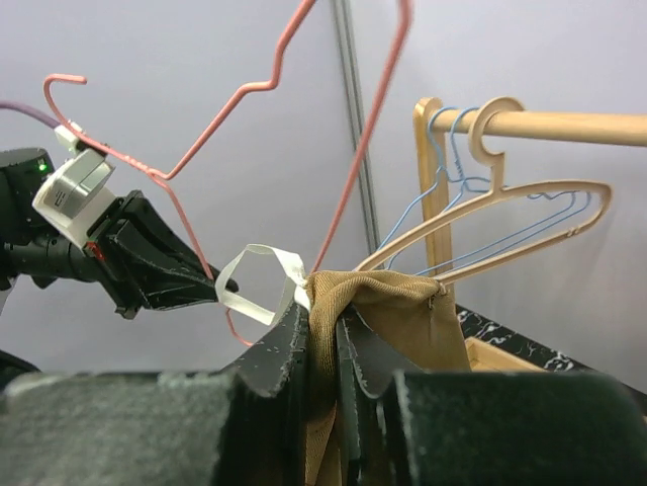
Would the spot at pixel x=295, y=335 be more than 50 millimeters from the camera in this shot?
Yes
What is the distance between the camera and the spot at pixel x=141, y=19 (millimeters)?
683 millimeters, roughly.
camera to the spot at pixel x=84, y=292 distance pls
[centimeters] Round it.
Approximately 76 centimeters.
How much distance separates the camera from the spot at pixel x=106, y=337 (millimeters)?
The depth is 811 millimeters.
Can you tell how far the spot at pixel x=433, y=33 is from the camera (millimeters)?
About 751 millimeters from the camera.
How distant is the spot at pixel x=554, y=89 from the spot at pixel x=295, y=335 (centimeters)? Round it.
They're about 70 centimeters apart.
